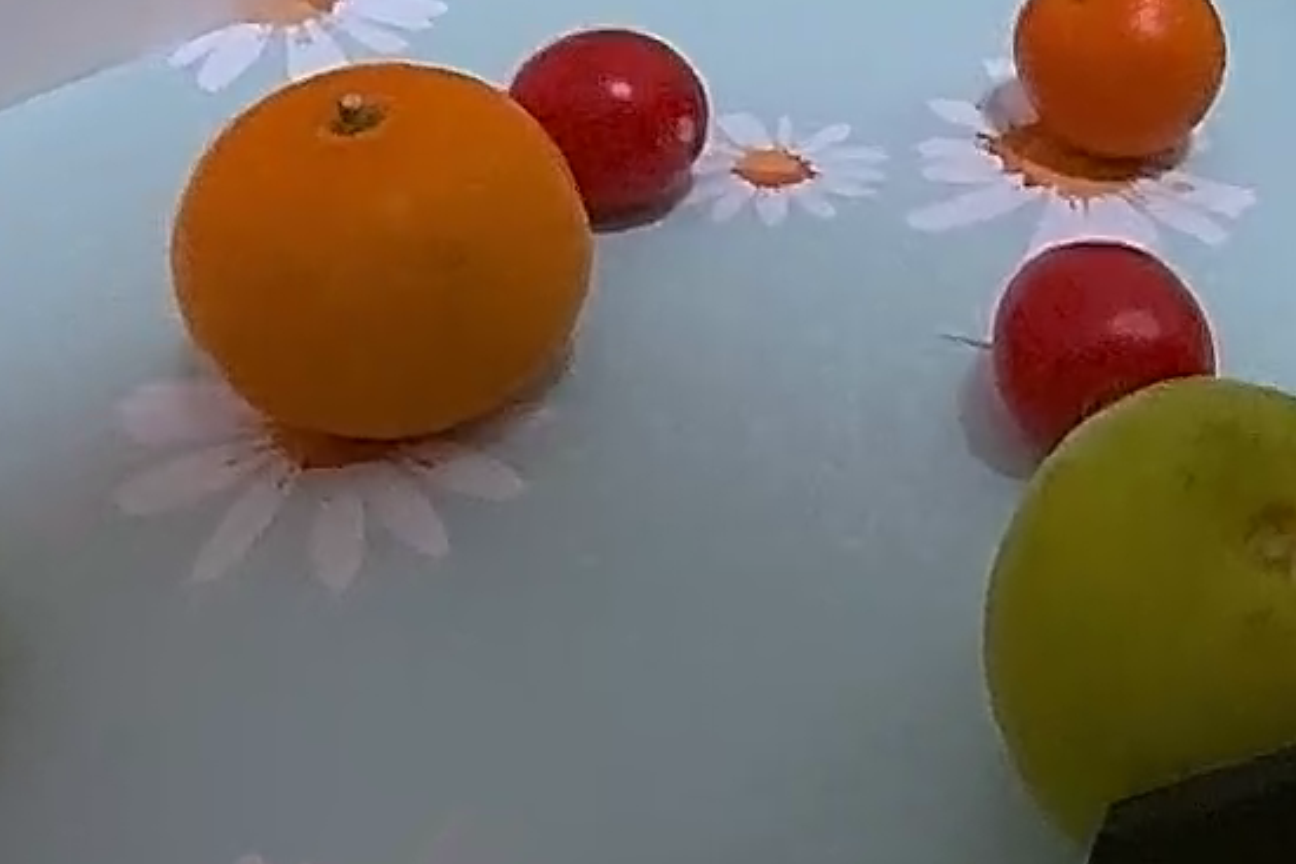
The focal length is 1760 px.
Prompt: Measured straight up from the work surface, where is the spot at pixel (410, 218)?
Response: Around 0.036 m

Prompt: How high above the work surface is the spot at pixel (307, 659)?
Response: Around 0.000 m

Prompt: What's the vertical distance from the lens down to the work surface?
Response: Around 0.162 m

